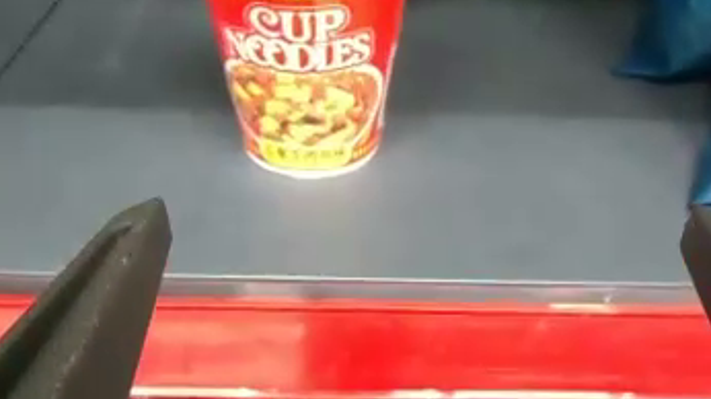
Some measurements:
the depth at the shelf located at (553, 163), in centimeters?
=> about 31.6 cm
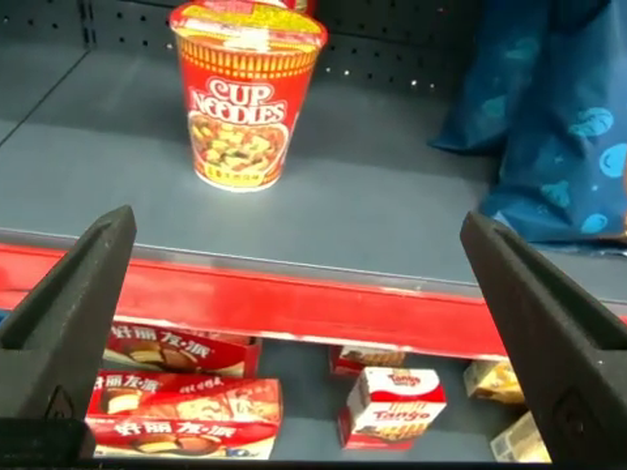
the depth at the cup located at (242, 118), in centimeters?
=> about 25.3 cm
